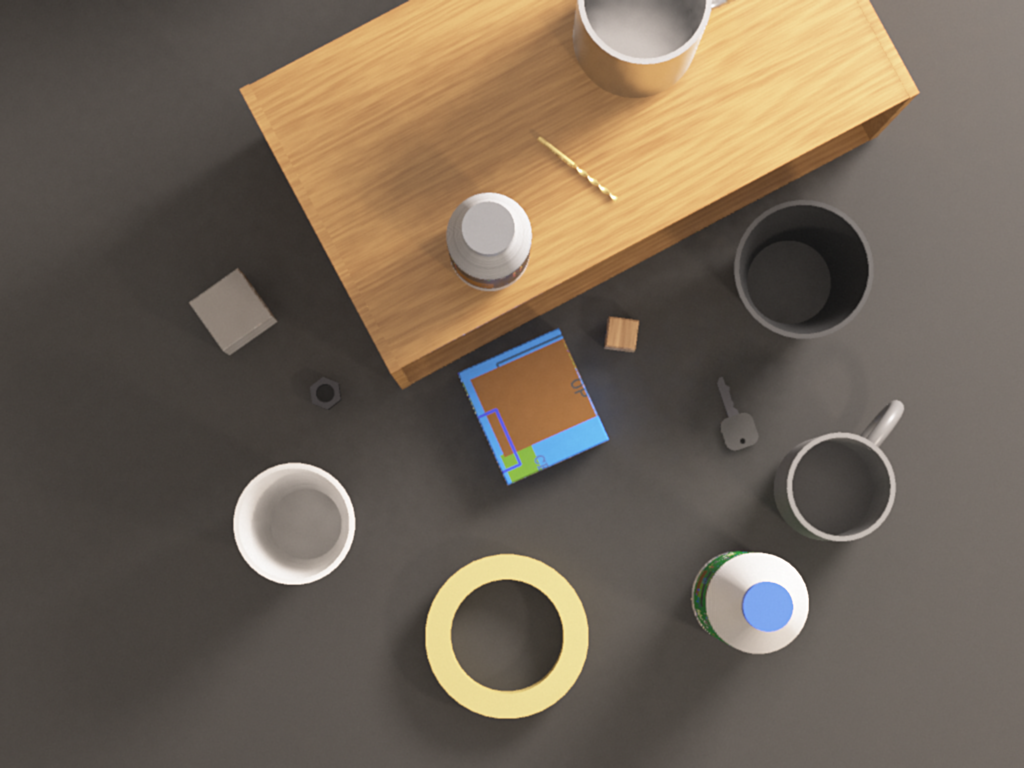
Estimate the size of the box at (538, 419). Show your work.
True span ~ 8.0 cm
Opposite edges: (508, 351), (557, 462)
Apparent span = sqrt((557 - 508)**2 + (462 - 351)**2) = 121 px
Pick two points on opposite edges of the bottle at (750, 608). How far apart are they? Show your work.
True span ~ 6.1 cm
Opposite edges: (750, 552), (750, 652)
Apparent span = 652 - 552 = 100 px
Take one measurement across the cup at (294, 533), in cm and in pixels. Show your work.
True span ~ 7.6 cm
Opposite edges: (294, 464), (294, 583)
Apparent span = 583 - 464 = 119 px
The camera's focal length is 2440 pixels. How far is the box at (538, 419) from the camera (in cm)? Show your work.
Distance from the camera = focal length * true span / apparent span = 2440 * 8.0 / 121 = 161.3 cm
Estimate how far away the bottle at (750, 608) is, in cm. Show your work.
Distance from the camera = focal length * true span / apparent span = 2440 * 6.1 / 100 = 148.8 cm
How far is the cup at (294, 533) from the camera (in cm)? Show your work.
Distance from the camera = focal length * true span / apparent span = 2440 * 7.6 / 119 = 155.8 cm
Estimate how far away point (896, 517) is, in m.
1.644
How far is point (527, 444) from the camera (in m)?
1.617
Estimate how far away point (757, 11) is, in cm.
149.3
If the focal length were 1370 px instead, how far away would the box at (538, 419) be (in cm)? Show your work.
Distance from the camera = focal length * true span / apparent span = 1370 * 8.0 / 121 = 90.6 cm
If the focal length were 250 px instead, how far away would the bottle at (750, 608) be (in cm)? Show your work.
Distance from the camera = focal length * true span / apparent span = 250 * 6.1 / 100 = 15.2 cm
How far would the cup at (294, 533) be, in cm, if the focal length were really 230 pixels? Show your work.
Distance from the camera = focal length * true span / apparent span = 230 * 7.6 / 119 = 14.7 cm
